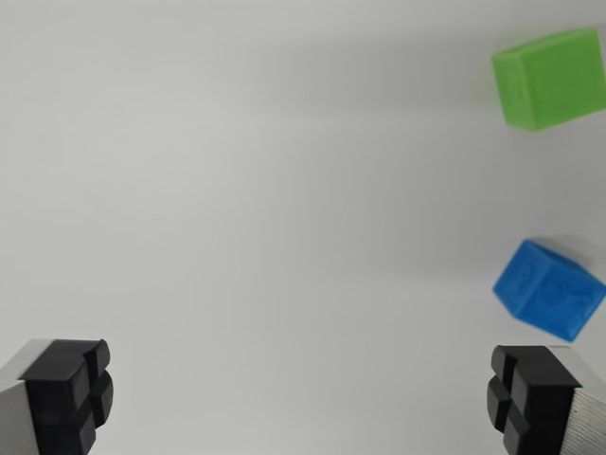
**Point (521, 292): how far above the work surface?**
4.2 cm

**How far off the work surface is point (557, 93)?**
5.0 cm

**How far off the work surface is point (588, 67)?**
5.1 cm

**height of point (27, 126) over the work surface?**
0.0 cm

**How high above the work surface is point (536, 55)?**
5.0 cm

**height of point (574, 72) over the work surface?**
5.0 cm

